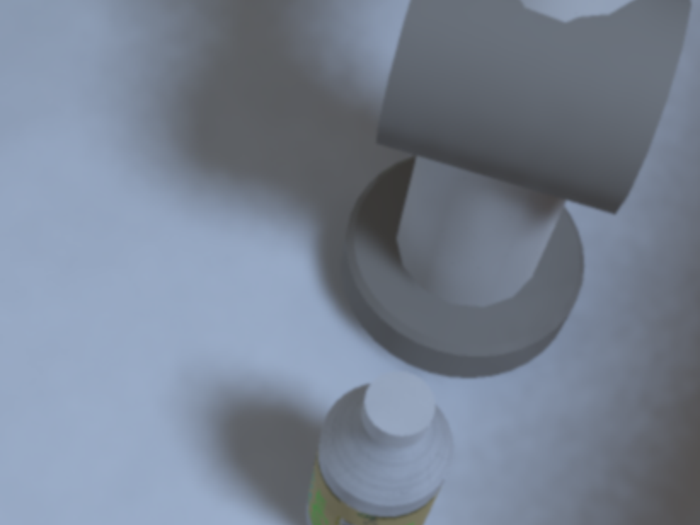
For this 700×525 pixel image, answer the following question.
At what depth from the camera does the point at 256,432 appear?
639mm

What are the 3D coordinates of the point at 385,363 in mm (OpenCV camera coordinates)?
(20, 57, 668)

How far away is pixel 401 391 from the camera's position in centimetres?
50.5

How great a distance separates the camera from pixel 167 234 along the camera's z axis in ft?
2.290

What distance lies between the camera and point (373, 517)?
1.758ft

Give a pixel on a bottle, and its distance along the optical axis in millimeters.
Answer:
(377, 471), 515 millimeters

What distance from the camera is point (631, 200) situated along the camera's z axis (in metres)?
0.744

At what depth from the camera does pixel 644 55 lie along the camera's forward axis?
49.5 cm

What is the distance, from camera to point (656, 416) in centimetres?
66.7

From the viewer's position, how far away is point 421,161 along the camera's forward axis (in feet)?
1.959

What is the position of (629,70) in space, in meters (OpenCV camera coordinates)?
(0.114, -0.078, 0.494)
